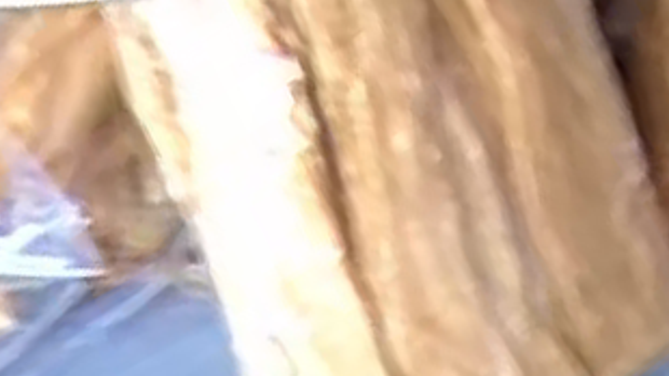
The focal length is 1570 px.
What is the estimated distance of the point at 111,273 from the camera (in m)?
1.125

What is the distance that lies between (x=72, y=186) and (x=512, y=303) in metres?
0.304

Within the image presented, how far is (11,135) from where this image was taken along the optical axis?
101.5 centimetres

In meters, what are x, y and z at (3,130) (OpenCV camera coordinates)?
(-0.210, -0.036, 1.010)

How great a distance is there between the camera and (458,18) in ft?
3.308

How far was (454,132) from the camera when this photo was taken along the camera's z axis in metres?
1.014

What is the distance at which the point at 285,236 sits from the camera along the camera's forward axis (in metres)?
0.996

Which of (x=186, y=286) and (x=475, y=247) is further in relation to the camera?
(x=186, y=286)

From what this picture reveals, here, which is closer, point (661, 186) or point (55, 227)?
point (55, 227)

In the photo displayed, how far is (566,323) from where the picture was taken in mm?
1057

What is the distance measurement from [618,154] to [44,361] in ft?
1.386

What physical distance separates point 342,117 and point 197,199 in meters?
0.110

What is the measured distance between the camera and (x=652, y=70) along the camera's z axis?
3.982ft

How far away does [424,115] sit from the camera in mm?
1007

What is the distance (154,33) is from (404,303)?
0.772ft

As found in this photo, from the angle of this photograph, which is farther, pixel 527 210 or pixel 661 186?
pixel 661 186

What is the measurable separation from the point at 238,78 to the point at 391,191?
4.76 inches

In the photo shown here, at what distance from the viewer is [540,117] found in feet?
3.423

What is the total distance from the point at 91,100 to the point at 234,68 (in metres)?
0.125

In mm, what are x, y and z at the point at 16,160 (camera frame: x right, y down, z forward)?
(-203, -17, 1015)

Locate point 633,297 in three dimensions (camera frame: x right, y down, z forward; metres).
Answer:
(0.208, 0.076, 1.087)
